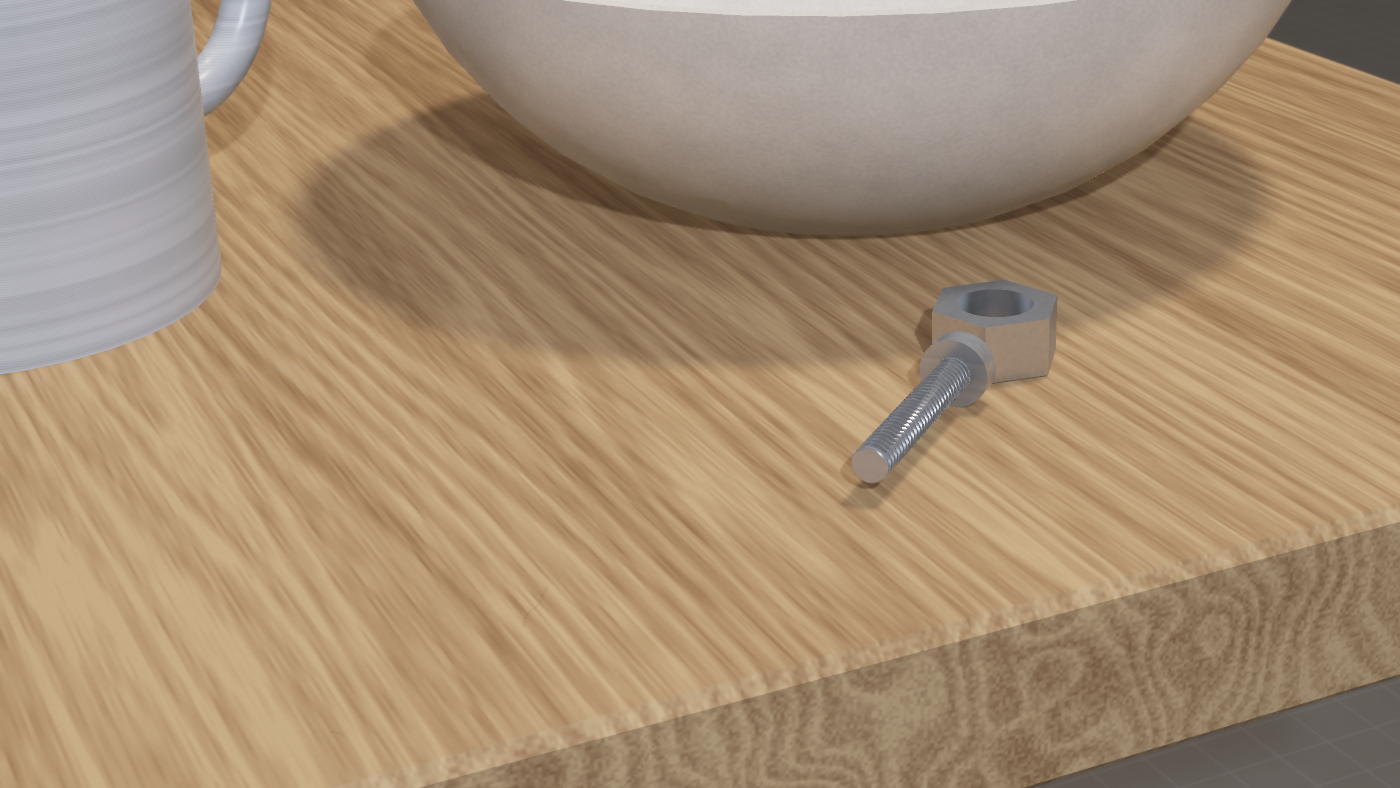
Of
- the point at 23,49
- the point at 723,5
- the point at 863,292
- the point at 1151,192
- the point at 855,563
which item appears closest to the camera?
the point at 855,563

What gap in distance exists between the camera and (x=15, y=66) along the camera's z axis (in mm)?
389

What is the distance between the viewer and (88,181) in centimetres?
40.3

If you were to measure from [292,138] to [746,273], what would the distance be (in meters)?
0.136

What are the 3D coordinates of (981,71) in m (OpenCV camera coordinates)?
(0.047, -0.054, 0.397)

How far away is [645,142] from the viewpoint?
0.423 m

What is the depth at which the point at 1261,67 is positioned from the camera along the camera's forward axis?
0.554 meters

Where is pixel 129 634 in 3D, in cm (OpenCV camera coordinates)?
(-7.7, 3.2, 32.1)

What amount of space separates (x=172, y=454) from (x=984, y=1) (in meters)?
0.243

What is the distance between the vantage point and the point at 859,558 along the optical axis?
1.097 ft

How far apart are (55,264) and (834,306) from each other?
13.5 cm

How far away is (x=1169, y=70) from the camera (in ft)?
1.367

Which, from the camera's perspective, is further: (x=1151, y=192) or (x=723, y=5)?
(x=723, y=5)

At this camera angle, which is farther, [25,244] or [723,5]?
[723,5]

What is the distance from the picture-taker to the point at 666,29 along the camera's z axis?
397 mm

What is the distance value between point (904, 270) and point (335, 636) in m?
0.158

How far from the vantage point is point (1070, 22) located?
0.395m
